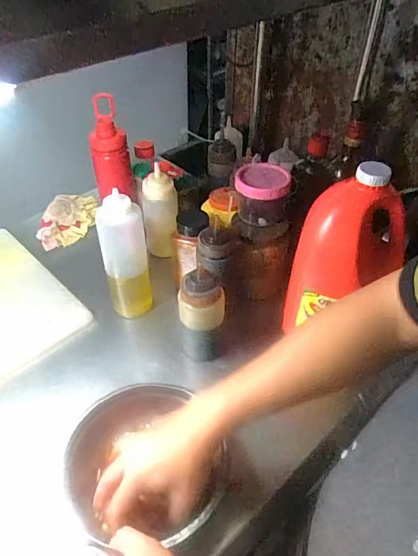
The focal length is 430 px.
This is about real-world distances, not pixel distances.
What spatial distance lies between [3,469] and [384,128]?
2.485 feet

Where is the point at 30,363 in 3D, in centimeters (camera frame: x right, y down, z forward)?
(-27.8, 13.3, 67.6)

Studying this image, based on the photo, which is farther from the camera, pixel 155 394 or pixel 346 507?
pixel 155 394

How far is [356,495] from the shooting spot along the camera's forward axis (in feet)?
1.061

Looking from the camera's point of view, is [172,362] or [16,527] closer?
[16,527]

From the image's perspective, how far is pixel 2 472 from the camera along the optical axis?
56.1 centimetres

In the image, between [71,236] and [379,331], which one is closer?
[379,331]

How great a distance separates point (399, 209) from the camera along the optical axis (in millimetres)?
549

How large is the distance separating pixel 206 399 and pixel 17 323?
413 millimetres

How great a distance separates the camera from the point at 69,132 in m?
0.958

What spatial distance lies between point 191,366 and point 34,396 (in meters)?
0.236

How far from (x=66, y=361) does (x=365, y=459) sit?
49.7 centimetres

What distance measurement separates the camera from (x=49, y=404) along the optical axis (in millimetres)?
639

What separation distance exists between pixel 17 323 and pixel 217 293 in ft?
1.170

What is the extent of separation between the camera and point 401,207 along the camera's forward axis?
21.71 inches

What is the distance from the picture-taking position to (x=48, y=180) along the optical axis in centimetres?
111.6

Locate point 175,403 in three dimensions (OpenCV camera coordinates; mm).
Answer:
(-45, 171, 590)

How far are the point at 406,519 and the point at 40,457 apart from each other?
1.579ft

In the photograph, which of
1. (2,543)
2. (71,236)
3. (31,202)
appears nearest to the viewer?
(2,543)

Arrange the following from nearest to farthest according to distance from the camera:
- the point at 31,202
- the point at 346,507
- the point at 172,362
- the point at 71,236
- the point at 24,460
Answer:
1. the point at 346,507
2. the point at 24,460
3. the point at 172,362
4. the point at 71,236
5. the point at 31,202

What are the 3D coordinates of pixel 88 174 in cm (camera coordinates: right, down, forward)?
(-30.1, -25.9, 108.6)

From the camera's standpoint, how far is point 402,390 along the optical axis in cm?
33.3

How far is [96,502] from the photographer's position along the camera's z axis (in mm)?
495
